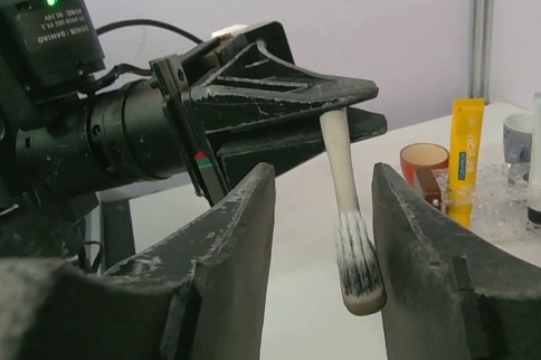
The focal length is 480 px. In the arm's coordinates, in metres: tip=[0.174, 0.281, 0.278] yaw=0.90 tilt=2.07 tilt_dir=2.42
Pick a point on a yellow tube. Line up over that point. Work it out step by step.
Yellow tube: pixel (468, 106)
Going straight down, the gripper lands: below the image
Offset right in the image: about 0.143 m
Offset up in the image: about 0.357 m
Image right, in the arm's axes = (cos(yaw), sin(yaw)) = (cos(0.90), sin(0.90)) = (0.622, 0.783)
Image up, in the arm's axes = (-sin(yaw), cos(yaw)) = (-0.783, 0.622)
Move = offset right * image right + offset up * image up = 0.143 * (0.622, 0.783) + 0.357 * (-0.783, 0.622) = (-0.191, 0.334) m
Target = tip + move = (0.174, 0.281) + (-0.191, 0.334) = (-0.017, 0.615) m
Length of the move = sqrt((-0.191)^2 + 0.334^2) = 0.385 m
Already lined up (within 0.02 m)? 0.385 >= 0.02, so no
